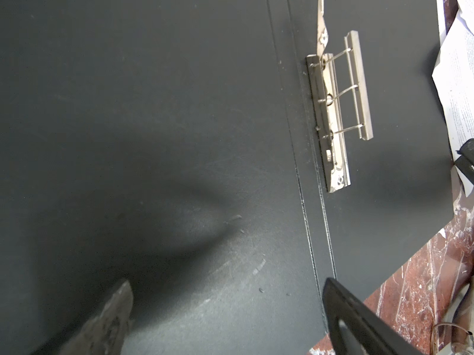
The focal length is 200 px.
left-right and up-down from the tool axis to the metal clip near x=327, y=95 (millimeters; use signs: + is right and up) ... [77, 72]
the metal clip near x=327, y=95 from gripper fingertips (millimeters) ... 142
